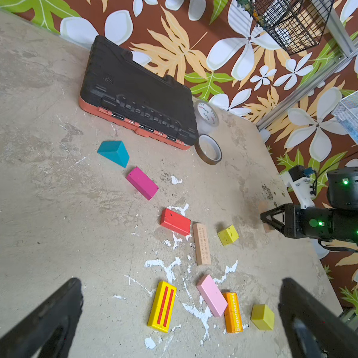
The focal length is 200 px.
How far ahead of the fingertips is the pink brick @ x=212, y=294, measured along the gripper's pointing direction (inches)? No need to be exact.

7in

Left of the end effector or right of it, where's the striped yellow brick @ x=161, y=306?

left

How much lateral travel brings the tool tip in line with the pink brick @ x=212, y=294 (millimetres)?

right by 58mm

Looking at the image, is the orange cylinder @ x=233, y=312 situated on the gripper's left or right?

right

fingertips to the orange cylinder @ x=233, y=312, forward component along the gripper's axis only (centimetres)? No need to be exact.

16cm

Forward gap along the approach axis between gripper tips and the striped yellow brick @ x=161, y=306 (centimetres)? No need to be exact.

13cm

